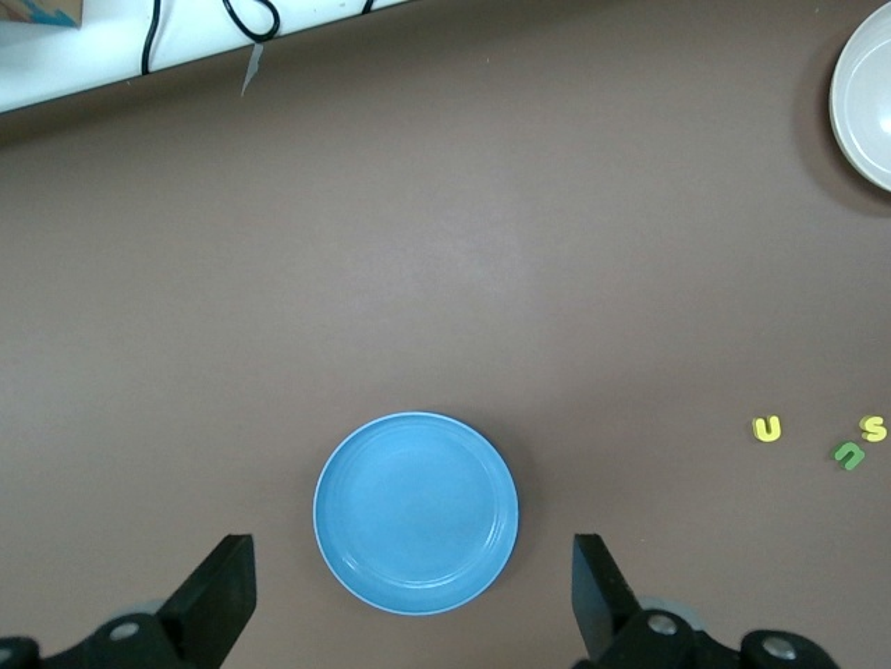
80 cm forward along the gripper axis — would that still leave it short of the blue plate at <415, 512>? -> No
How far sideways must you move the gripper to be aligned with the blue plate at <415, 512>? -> 2.4 cm left
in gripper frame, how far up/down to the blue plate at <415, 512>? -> 14.1 cm down
